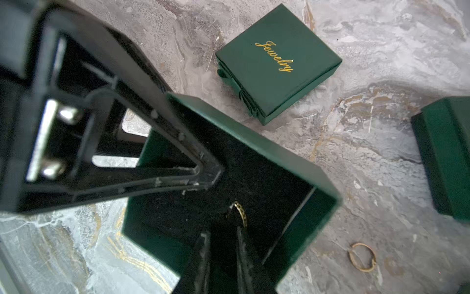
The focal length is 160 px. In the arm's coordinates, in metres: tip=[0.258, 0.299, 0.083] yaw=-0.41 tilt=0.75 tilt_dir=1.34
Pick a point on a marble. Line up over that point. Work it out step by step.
Marble: at (400, 43)
Where the gripper would land: (238, 220)
Offset right in the picture ≈ 0.179 m
Offset up in the picture ≈ 0.170 m
Picture right, in the arm's axes = (cos(yaw), sin(yaw)) = (cos(-0.41), sin(-0.41)) = (0.917, -0.399)
Picture up, in the arm's axes = (-sin(yaw), cos(yaw)) = (0.399, 0.917)
Move = offset right × picture right + offset up × picture up = 0.179 × (0.917, -0.399) + 0.170 × (0.399, 0.917) = (0.232, 0.084) m
New position = tip + move = (0.258, 0.299) + (0.232, 0.084) = (0.490, 0.383) m
Length of the move = √(0.232² + 0.084²) = 0.247 m
Lined up to begin with (within 0.02 m)? 0.247 ≥ 0.02, so no
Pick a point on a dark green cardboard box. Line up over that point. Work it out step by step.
Dark green cardboard box: at (276, 61)
Where the gripper would land: (238, 220)
Offset right in the picture ≈ 0.042 m
Offset up in the picture ≈ 0.136 m
Picture right, in the arm's axes = (cos(yaw), sin(yaw)) = (cos(-0.41), sin(-0.41)) = (0.917, -0.399)
Picture up, in the arm's axes = (-sin(yaw), cos(yaw)) = (0.399, 0.917)
Move = offset right × picture right + offset up × picture up = 0.042 × (0.917, -0.399) + 0.136 × (0.399, 0.917) = (0.093, 0.108) m
New position = tip + move = (0.258, 0.299) + (0.093, 0.108) = (0.351, 0.407) m
Length of the move = √(0.093² + 0.108²) = 0.143 m
Lined up to begin with (within 0.02 m)? 0.143 ≥ 0.02, so no
